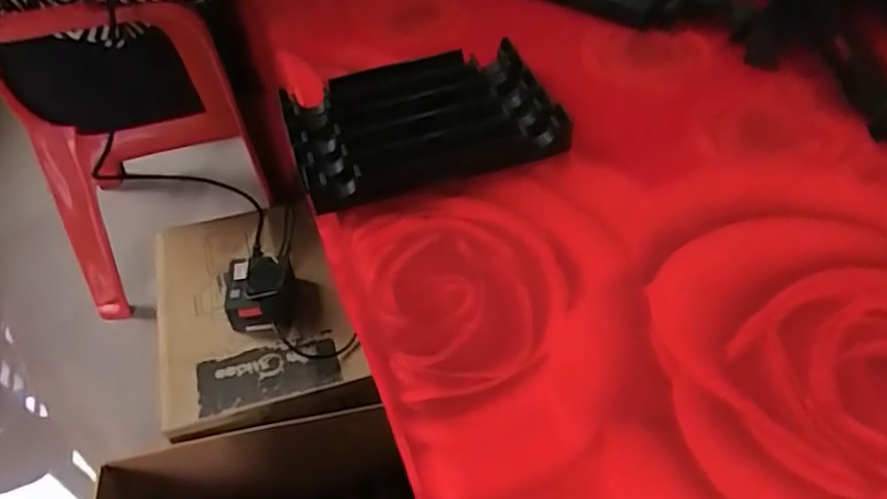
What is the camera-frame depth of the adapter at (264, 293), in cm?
80.3
